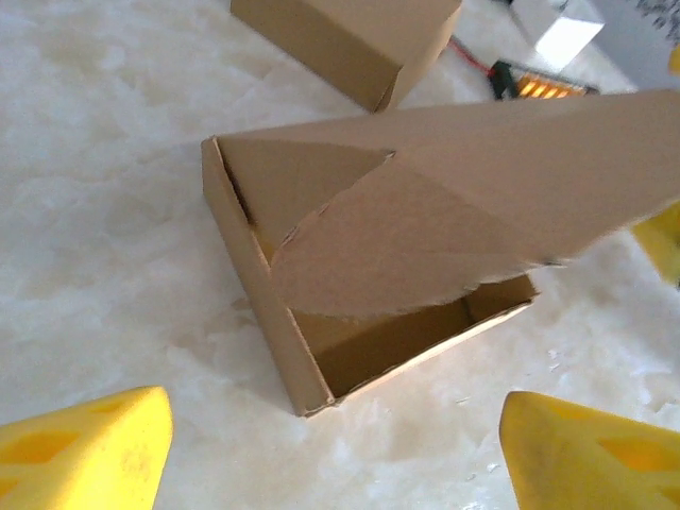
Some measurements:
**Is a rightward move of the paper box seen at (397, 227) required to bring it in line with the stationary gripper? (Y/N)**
N

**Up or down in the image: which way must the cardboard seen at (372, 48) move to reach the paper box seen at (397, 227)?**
down

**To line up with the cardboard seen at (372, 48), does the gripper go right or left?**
right

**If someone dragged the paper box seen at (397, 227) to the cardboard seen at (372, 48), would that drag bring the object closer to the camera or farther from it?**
farther

